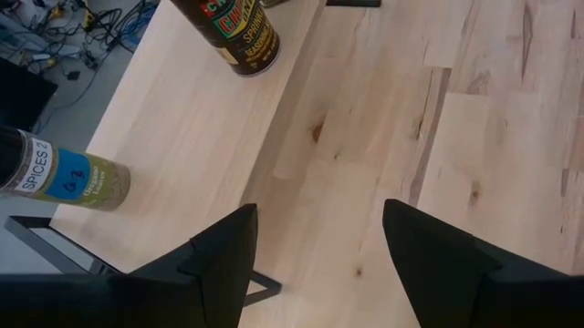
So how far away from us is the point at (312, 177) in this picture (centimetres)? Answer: about 36.5 centimetres
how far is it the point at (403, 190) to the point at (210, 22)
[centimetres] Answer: about 25.0 centimetres
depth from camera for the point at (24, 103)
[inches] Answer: about 75.0 inches
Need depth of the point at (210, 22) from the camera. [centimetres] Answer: about 19.5 centimetres
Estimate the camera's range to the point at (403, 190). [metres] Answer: about 0.324 metres
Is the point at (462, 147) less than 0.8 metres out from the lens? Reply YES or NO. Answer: YES
